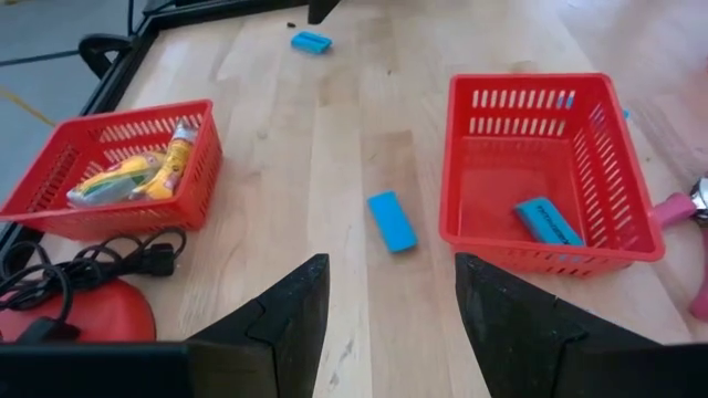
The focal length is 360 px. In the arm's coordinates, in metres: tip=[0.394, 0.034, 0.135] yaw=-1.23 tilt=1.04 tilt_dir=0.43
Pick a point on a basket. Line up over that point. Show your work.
Basket: at (96, 139)
Going straight down, the gripper lands at: (410, 378)
Offset right in the image ≈ -0.278 m
Offset up in the image ≈ 0.210 m
Image right, in the arm's axes = (cos(yaw), sin(yaw)) = (cos(-1.23), sin(-1.23)) = (0.334, -0.942)
Image up, in the arm's axes = (-sin(yaw), cos(yaw)) = (0.942, 0.334)
Move = offset right × image right + offset up × image up = -0.278 × (0.334, -0.942) + 0.210 × (0.942, 0.334) = (0.105, 0.332) m
Goal = tip + move = (0.394, 0.034) + (0.105, 0.332) = (0.499, 0.366) m
Length of the move = √(0.105² + 0.332²) = 0.348 m
Lined up before moving (within 0.02 m)? 0.348 ≥ 0.02, so no
